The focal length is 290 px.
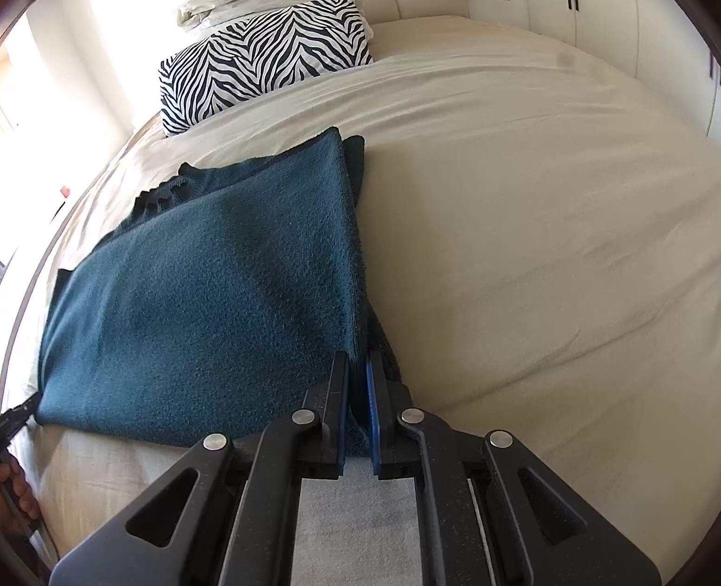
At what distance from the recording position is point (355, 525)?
0.104m

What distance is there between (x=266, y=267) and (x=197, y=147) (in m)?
0.416

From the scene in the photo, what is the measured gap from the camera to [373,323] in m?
0.146

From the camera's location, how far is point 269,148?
320 millimetres

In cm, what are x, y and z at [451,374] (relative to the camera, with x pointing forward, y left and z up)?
(13.6, -4.6, -4.2)

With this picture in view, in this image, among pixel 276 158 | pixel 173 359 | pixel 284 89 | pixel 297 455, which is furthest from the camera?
pixel 284 89

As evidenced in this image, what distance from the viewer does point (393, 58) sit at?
45.0cm

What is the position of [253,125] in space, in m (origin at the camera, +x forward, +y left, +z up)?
(0.384, 0.174, 0.273)

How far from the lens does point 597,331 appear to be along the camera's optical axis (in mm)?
121

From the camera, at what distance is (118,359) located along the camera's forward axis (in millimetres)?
183

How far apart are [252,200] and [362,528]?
0.253m

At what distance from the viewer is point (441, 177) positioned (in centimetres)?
21.5

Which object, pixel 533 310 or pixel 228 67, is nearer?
pixel 533 310

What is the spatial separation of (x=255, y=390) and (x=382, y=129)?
0.289 meters

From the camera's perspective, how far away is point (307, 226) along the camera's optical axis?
0.640 feet

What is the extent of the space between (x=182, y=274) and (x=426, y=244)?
0.186 metres

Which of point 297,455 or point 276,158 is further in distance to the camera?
point 276,158
